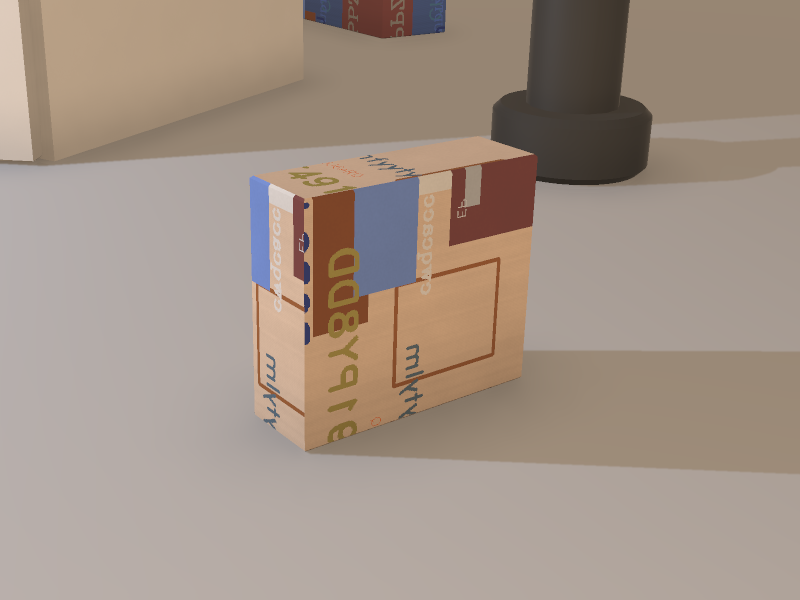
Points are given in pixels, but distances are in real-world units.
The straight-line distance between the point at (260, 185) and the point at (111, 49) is 362 millimetres.
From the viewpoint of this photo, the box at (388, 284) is 347 millimetres away.
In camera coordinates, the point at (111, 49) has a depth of 658 millimetres.
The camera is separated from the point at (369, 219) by 335 millimetres.
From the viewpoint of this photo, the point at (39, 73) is 617 millimetres away.
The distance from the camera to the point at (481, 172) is 356 millimetres.
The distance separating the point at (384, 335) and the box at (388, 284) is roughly 16 millimetres.
